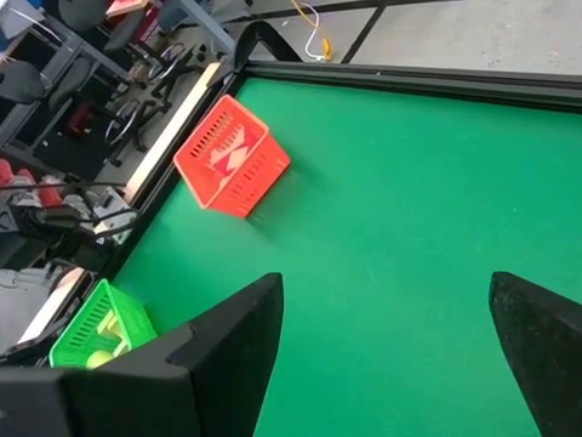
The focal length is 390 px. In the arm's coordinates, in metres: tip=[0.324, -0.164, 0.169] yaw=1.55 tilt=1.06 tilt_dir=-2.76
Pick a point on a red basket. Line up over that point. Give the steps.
Red basket: pixel (230, 154)
Where the gripper would land: (531, 381)
Gap right in the picture ~ -0.271 m
Gap up in the picture ~ 0.281 m
Picture right, in the arm's axes = (cos(yaw), sin(yaw)) = (cos(1.55), sin(1.55)) = (0.021, 1.000)
Picture up, in the arm's axes = (-sin(yaw), cos(yaw)) = (-1.000, 0.021)
Move = gap right * picture right + gap up * picture up = -0.271 * (0.021, 1.000) + 0.281 * (-1.000, 0.021) = (-0.287, -0.265) m
Goal = tip + move = (0.324, -0.164) + (-0.287, -0.265) = (0.037, -0.429) m
Distance to move = sqrt((-0.287)**2 + (-0.265)**2) = 0.391 m
Already lined up (within 0.02 m)? 0.391 >= 0.02, so no
